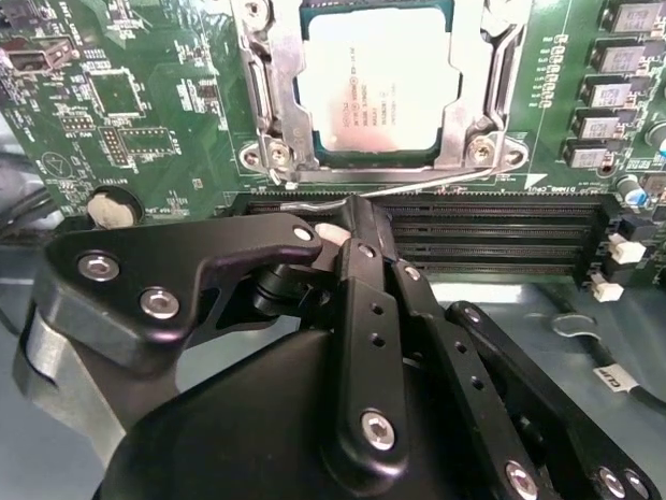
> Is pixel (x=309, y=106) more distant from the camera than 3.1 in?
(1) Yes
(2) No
(1) Yes
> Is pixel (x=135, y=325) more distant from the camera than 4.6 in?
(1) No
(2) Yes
(1) No
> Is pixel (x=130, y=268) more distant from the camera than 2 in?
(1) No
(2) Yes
(2) Yes
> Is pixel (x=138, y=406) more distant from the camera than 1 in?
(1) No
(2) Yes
(2) Yes
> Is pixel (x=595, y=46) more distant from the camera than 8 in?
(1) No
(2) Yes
(1) No
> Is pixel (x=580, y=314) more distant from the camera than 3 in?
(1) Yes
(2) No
(1) Yes
